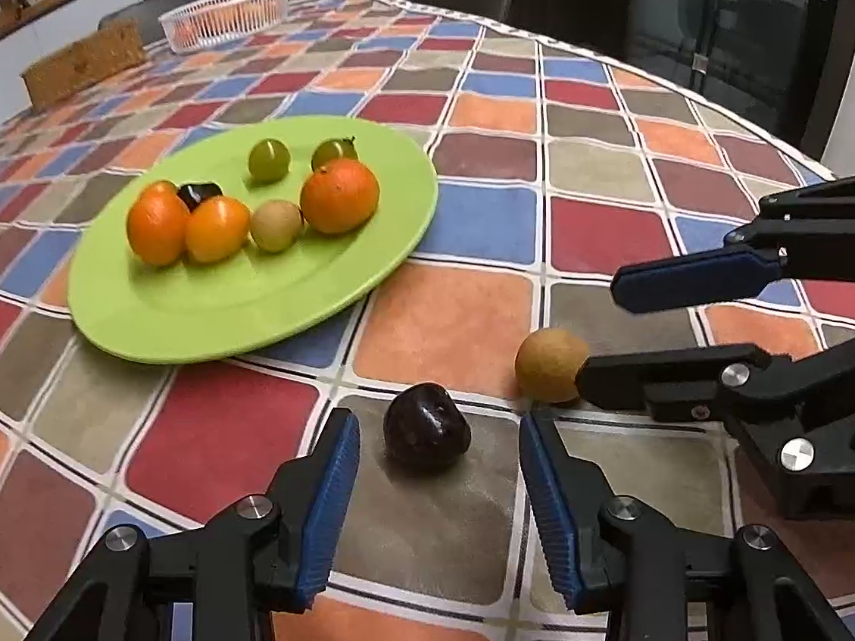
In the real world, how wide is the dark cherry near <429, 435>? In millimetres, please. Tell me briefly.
Roughly 26 millimetres.
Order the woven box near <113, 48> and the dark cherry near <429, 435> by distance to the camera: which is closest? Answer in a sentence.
The dark cherry sits closer.
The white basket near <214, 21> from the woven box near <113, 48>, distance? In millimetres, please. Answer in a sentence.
That's roughly 216 millimetres.
